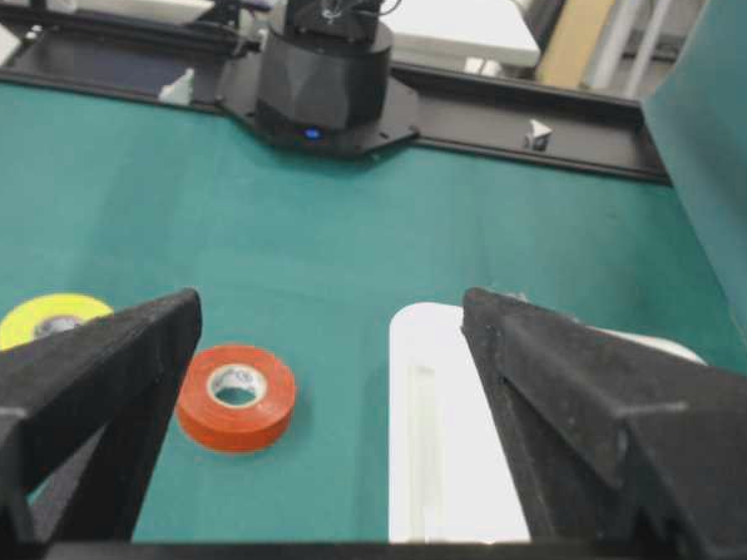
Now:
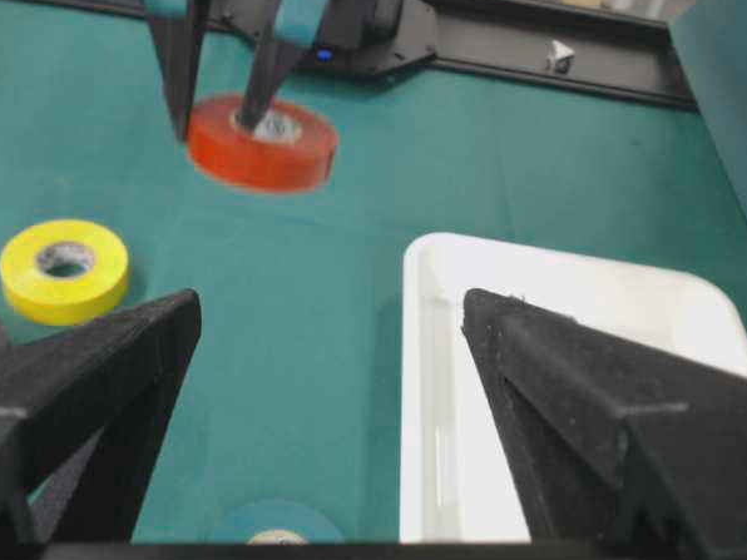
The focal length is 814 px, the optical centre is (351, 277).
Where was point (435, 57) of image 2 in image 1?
[418, 136]
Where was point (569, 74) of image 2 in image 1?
[547, 151]
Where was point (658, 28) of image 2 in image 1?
[631, 107]
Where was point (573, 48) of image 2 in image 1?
[551, 126]
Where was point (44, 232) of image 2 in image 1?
[41, 306]
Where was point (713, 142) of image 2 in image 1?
[687, 214]
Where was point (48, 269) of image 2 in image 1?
hidden
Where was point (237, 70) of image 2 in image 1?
[228, 150]
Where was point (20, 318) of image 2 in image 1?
hidden
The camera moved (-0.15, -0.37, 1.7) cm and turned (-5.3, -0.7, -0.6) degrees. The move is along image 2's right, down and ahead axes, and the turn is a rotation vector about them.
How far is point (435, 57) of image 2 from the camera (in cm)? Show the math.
Same point in image 1: (418, 136)
Lens distortion: small
With the camera's turn undone = (418, 136) rotated by (5.3, 0.7, 0.6) degrees = (431, 58)
Parallax in x = 431 − 435 = -4 px, too small to triangulate
Depth ≈ 73.2 cm
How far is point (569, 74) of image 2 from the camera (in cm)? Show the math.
Same point in image 1: (547, 151)
Lens distortion: small
With the camera's turn undone = (547, 151) rotated by (5.3, 0.7, 0.6) degrees = (563, 74)
Parallax in x = 563 − 569 = -6 px, too small to triangulate
Depth ≈ 77.6 cm
